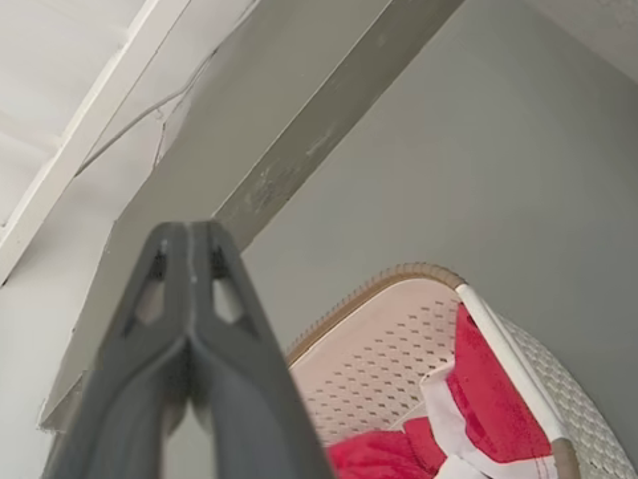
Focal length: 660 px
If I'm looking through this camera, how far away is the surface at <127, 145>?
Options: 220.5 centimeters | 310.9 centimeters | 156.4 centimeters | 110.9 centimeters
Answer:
110.9 centimeters
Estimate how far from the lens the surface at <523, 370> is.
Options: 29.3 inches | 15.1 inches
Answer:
15.1 inches
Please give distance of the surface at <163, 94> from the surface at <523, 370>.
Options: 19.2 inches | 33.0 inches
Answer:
33.0 inches
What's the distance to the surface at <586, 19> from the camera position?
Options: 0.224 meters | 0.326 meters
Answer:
0.326 meters
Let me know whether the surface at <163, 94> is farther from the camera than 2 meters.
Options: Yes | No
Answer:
No
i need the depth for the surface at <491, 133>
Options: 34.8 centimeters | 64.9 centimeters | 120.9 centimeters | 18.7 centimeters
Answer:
64.9 centimeters
